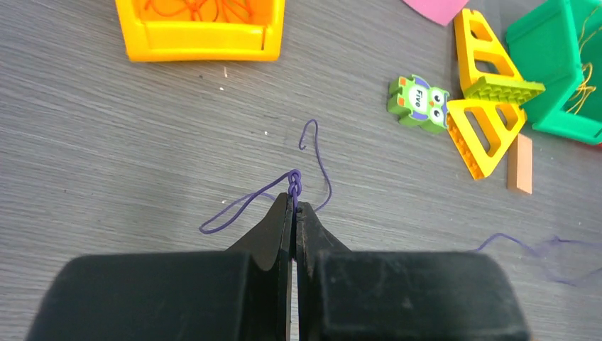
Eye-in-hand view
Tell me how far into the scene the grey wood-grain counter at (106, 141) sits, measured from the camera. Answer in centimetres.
Measured from the camera, the grey wood-grain counter at (106, 141) is 23.4 cm away.
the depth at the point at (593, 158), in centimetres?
The camera sees the point at (593, 158) at a depth of 44.9 cm.
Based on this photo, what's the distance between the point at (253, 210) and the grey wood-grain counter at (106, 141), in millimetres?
As the crow flies, the point at (253, 210) to the grey wood-grain counter at (106, 141) is 125 mm.
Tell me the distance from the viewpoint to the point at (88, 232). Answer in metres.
From where the picture was taken, the point at (88, 232) is about 0.216 m away.
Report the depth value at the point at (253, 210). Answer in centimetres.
The z-distance from the camera to the point at (253, 210) is 25.9 cm.
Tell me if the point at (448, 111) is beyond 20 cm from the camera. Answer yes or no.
Yes
